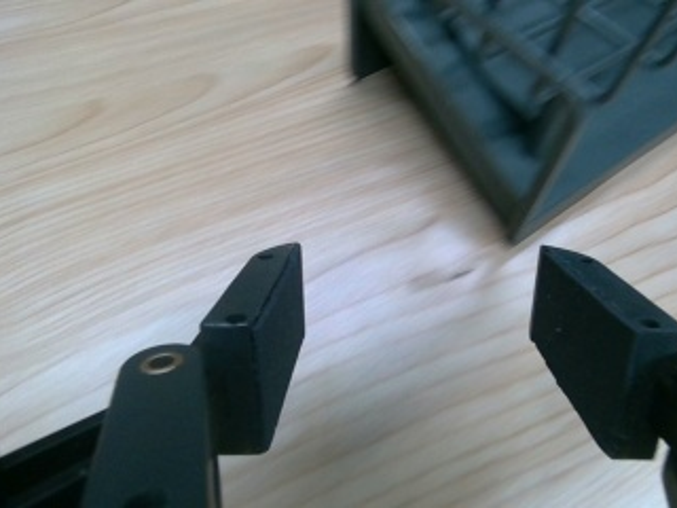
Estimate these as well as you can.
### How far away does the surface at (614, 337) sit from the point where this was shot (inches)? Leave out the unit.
2.7

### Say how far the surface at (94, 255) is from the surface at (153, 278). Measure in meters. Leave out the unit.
0.021

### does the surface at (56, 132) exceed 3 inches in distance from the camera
yep

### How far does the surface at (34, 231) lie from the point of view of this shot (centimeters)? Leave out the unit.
15.1

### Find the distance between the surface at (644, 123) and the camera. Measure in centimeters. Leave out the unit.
15.4

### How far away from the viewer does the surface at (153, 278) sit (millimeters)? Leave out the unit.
143

